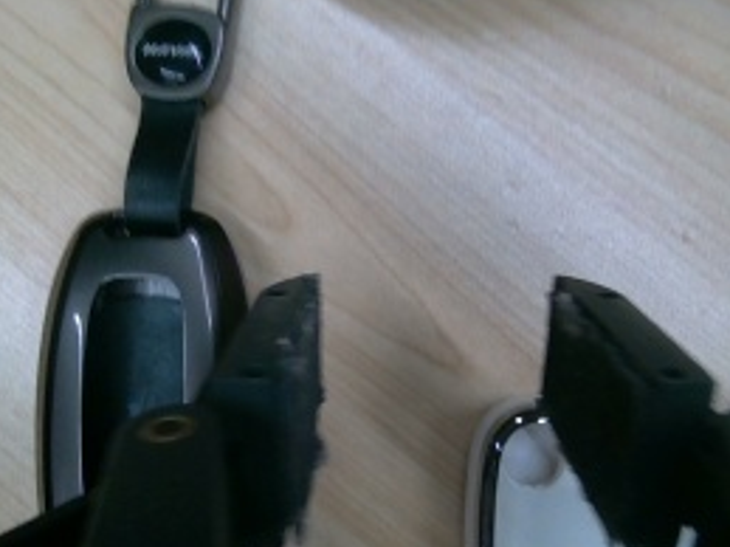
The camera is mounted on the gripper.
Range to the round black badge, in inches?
roughly 4.9 in
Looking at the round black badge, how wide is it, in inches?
roughly 0.6 in
